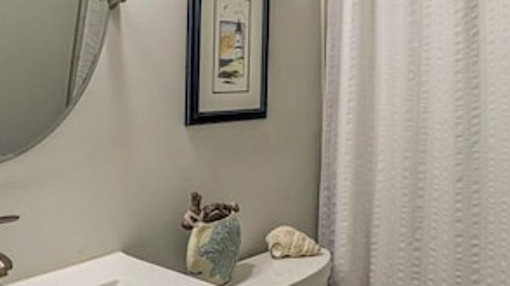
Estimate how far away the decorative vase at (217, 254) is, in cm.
129.2
